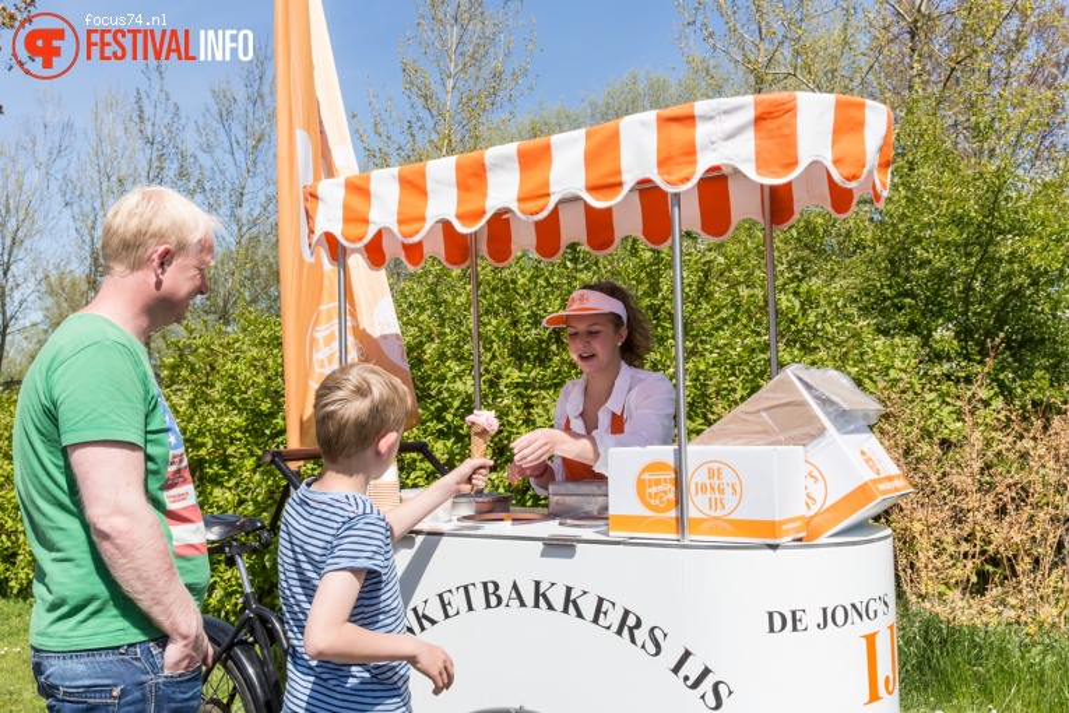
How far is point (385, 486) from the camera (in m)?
3.340
